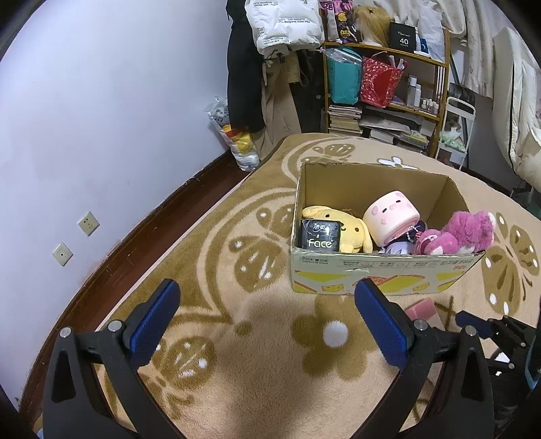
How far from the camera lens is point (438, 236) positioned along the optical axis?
0.166 metres

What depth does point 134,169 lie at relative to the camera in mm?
838

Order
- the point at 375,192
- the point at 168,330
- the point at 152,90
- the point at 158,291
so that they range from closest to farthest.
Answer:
the point at 158,291 < the point at 168,330 < the point at 375,192 < the point at 152,90

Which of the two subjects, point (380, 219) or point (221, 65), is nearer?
point (380, 219)

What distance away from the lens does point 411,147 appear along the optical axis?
0.968m

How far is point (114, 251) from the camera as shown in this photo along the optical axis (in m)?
0.847

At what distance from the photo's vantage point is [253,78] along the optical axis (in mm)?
867

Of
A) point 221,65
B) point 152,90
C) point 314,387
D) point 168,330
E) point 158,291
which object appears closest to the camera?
point 158,291

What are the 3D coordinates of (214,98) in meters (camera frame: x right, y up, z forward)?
(-0.312, 0.727, 1.055)

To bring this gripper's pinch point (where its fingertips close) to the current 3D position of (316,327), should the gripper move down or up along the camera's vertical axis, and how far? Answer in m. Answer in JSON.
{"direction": "down", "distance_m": 0.098}

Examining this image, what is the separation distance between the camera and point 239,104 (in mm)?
957

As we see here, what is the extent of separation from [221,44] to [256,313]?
136.0cm

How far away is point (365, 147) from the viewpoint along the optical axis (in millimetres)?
523

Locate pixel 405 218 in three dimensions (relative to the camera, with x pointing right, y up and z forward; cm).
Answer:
(18.1, 0.3, 23.2)

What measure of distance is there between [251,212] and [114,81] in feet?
2.846

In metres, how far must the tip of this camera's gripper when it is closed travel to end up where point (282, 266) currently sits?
0.175

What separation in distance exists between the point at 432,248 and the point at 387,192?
13.8cm

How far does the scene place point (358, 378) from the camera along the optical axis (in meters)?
0.174

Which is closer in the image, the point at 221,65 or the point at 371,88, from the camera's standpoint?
the point at 371,88

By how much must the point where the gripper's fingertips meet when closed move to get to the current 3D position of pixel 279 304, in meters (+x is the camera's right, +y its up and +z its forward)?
(0.016, -0.075, 0.128)

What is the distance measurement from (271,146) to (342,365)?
1186 mm

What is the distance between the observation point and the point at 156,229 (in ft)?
3.443

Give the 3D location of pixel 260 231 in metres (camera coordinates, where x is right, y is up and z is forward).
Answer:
(-0.012, -0.018, 0.361)

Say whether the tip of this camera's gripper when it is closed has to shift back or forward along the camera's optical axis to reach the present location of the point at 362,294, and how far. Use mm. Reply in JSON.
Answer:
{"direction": "back", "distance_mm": 34}

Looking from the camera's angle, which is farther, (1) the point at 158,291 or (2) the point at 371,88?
(2) the point at 371,88

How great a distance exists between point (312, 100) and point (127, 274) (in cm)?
142.1

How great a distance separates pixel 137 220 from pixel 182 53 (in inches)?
36.03
